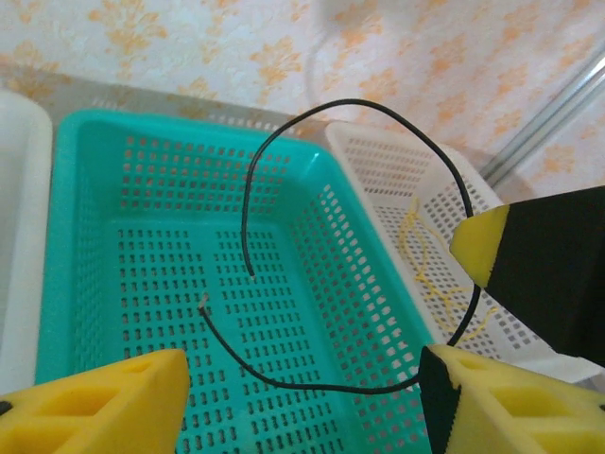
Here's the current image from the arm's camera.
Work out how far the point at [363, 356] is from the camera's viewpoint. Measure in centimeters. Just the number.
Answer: 33.3
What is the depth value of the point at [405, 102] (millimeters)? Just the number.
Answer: 496
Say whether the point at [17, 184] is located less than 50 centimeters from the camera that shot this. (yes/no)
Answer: Yes.
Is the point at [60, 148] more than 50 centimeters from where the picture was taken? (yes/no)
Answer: No.
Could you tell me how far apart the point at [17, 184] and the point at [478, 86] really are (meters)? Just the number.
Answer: 0.551
